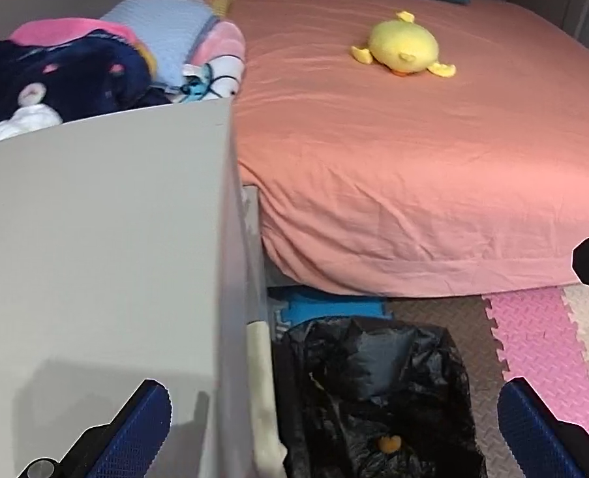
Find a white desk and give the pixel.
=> x=74, y=257
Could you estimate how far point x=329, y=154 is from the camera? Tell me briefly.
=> Estimated at 27.3 inches.
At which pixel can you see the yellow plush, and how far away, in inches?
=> x=404, y=45, 33.4 inches
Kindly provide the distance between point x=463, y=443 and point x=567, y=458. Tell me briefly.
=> ~25.0 inches
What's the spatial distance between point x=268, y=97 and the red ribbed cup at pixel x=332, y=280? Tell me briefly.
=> There isn't a red ribbed cup in this view.
